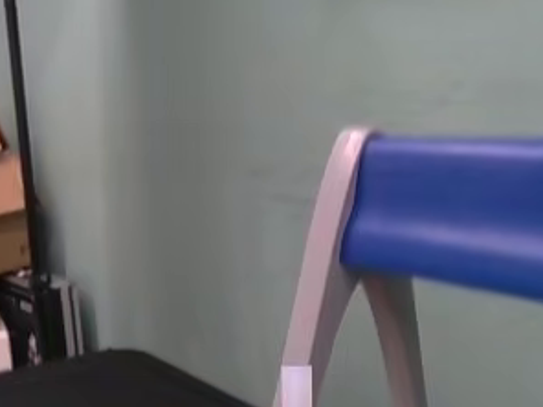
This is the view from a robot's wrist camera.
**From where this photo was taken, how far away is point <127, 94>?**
1.49 m

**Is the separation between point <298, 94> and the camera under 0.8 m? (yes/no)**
no

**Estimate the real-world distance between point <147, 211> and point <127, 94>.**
0.24 m

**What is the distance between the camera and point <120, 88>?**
1.52 m

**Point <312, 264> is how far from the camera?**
0.39 m

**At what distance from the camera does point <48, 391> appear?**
0.76 m

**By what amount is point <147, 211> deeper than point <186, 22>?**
0.21 m

